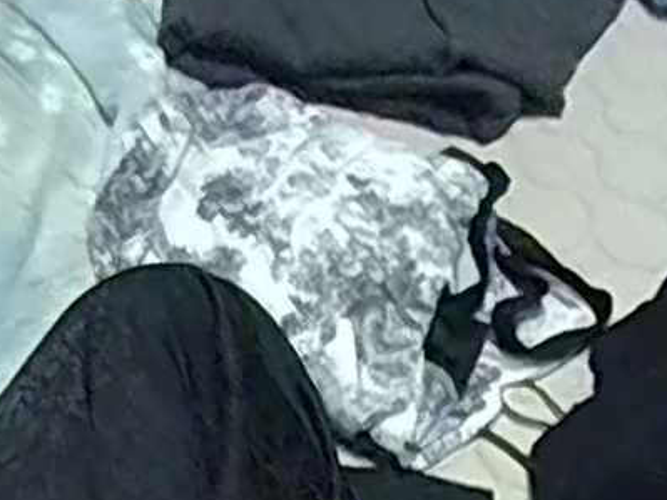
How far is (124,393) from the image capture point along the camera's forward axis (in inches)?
20.30

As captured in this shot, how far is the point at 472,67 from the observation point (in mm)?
748

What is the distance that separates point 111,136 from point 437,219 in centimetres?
21.0

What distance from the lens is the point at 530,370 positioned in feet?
2.153

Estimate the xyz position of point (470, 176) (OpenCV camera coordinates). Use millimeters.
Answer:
(80, -43, 696)

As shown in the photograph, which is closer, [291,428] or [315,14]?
[291,428]

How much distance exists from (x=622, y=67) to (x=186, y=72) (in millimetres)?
287

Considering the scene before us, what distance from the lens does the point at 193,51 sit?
77.2 cm

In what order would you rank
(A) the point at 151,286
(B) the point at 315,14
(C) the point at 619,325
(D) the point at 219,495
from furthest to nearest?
1. (B) the point at 315,14
2. (C) the point at 619,325
3. (A) the point at 151,286
4. (D) the point at 219,495

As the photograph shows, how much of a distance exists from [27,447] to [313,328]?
18.4cm

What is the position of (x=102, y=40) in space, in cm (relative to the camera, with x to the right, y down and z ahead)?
(-15.0, -13.6, 75.6)

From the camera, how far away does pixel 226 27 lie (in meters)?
0.762

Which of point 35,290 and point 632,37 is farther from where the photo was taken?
point 632,37

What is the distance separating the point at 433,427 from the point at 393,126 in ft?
0.714

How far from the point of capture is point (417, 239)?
0.671 meters

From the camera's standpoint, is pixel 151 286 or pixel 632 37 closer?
pixel 151 286

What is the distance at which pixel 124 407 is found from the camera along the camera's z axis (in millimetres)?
512

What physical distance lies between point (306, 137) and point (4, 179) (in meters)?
0.187

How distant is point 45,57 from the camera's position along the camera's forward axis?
74.4 cm

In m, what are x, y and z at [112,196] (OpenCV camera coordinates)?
(-0.129, -0.031, 0.682)

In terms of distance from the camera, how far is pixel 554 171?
0.746 meters

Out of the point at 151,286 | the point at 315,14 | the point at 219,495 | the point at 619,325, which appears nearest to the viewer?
the point at 219,495

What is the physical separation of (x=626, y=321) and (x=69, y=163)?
339mm
